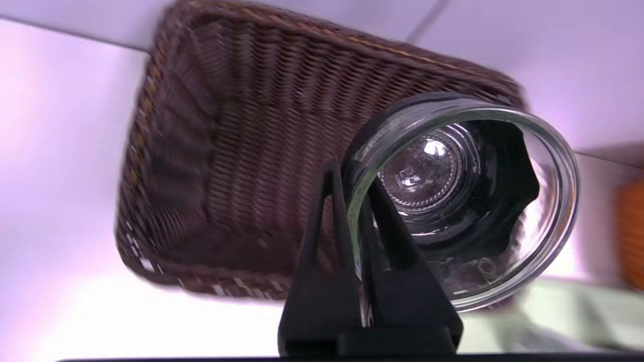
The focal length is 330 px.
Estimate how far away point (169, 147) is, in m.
0.226
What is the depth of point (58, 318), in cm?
25.8
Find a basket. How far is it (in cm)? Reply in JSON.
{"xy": [269, 81], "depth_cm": 29.4}
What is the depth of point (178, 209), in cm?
24.5
